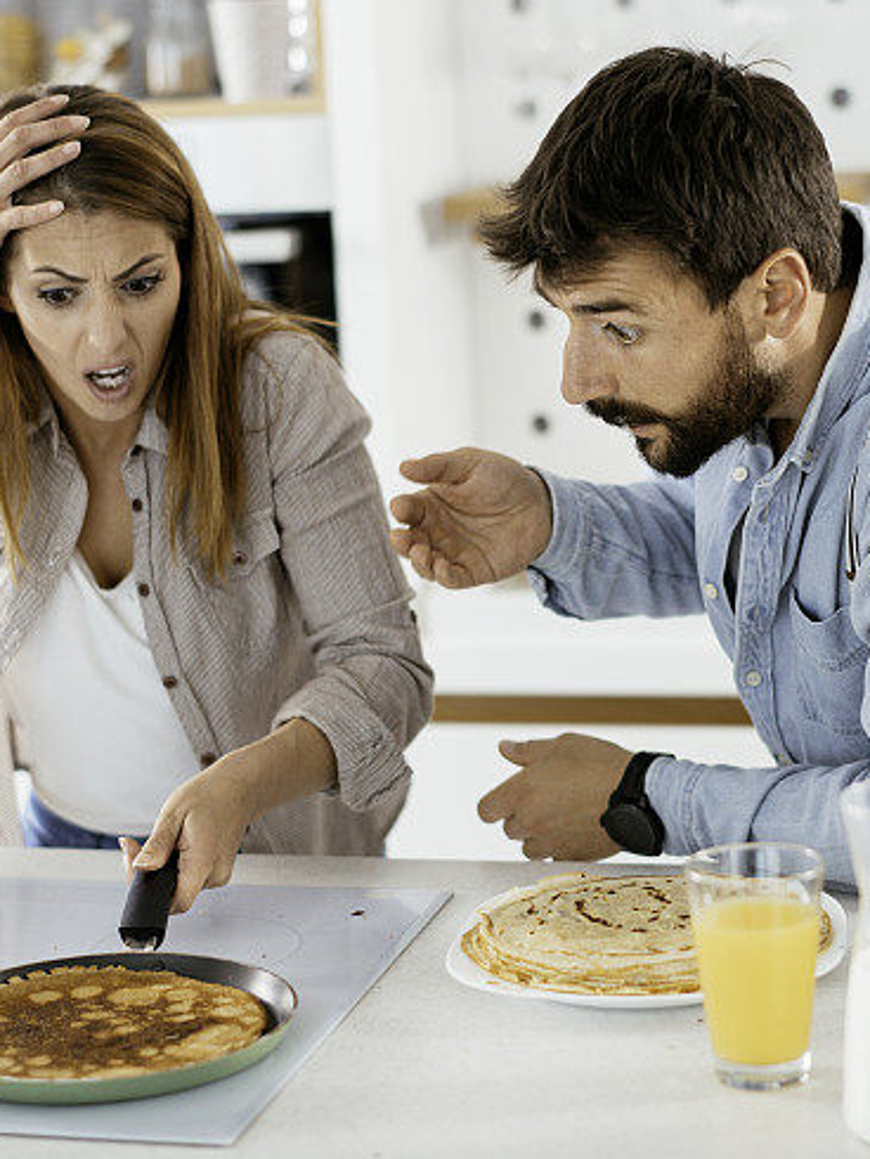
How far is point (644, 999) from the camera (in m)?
1.45
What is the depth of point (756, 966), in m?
1.28
